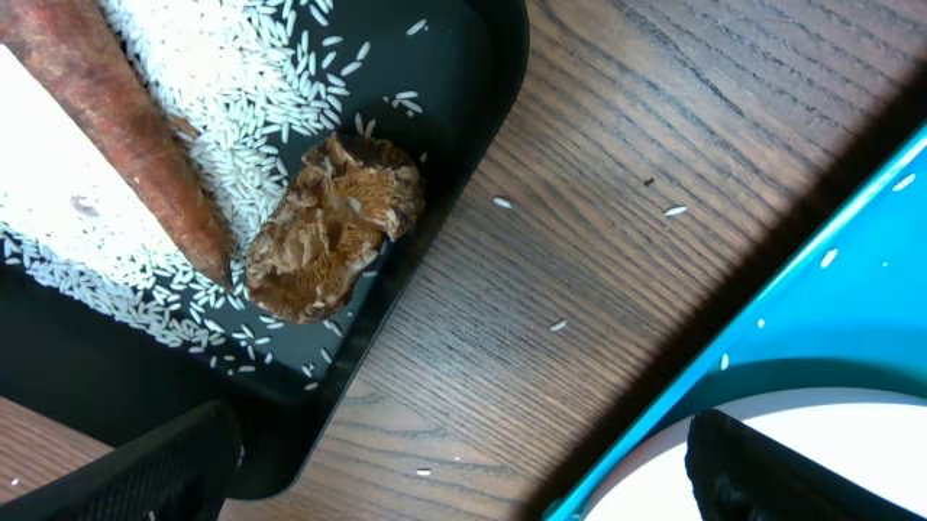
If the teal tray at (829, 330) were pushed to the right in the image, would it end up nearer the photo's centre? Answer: No
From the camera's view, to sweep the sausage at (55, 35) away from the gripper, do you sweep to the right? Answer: No
